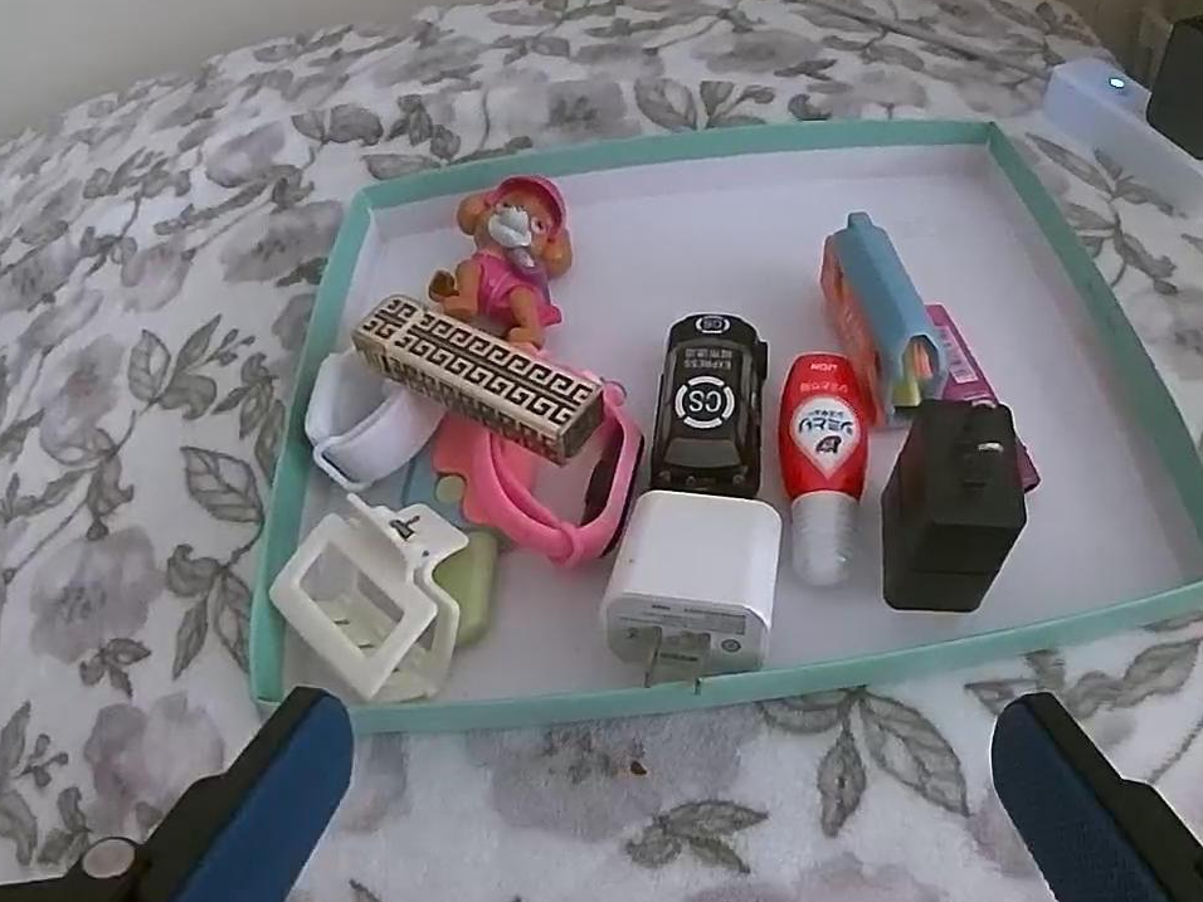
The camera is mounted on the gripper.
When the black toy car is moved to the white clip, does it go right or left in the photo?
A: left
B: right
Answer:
A
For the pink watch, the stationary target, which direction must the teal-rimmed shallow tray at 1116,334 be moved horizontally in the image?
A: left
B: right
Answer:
A
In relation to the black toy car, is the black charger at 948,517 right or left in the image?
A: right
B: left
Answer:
A
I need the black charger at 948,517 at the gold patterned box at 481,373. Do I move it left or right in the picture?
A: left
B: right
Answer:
A
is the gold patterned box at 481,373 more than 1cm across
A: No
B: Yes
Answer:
B
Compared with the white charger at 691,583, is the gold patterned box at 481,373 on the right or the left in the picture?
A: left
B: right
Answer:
A
